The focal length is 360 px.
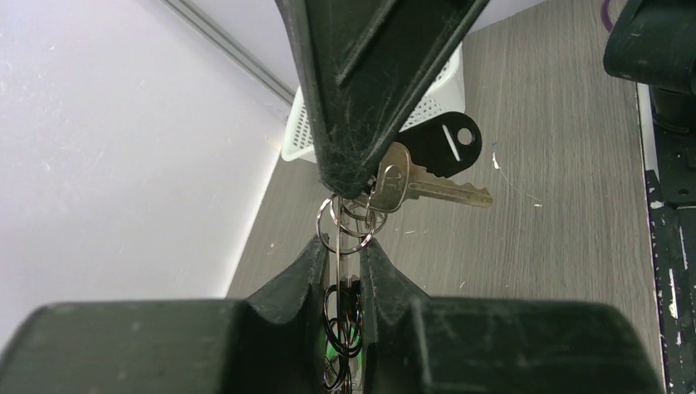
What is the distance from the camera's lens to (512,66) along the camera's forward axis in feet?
1.73

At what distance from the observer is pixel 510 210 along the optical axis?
0.42 m

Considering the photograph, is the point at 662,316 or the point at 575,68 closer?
the point at 662,316

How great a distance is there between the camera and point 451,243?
0.45 meters

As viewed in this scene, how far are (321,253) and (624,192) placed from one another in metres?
0.37

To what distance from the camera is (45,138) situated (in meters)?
0.59

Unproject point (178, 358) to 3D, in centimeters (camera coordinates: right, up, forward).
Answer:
(-1.5, -1.4, 3.1)

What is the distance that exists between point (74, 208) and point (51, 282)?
0.408 feet

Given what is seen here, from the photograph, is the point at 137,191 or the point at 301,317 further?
the point at 137,191

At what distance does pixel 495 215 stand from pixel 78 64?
2.401ft

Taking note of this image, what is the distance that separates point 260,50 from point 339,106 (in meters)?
0.83

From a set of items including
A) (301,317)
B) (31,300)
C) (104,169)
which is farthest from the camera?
(104,169)

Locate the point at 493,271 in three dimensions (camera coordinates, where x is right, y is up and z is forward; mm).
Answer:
(164, -84, 401)

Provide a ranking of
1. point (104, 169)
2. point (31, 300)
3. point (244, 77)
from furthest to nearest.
point (244, 77) > point (104, 169) > point (31, 300)

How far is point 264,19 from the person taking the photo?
2.499 feet

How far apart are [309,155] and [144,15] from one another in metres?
0.47

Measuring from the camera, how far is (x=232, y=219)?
81.7 cm

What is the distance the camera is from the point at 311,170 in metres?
0.76

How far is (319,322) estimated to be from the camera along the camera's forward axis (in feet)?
0.30

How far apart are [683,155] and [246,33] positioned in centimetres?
79.3

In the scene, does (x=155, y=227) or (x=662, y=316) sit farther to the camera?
(x=155, y=227)

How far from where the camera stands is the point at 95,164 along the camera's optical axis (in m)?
0.64

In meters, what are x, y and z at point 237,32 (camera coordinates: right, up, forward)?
(-0.251, 0.373, 0.811)
